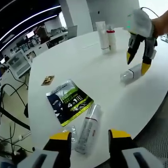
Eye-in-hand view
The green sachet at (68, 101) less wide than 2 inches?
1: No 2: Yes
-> 1
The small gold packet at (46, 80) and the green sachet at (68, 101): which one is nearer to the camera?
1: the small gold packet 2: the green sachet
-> 2
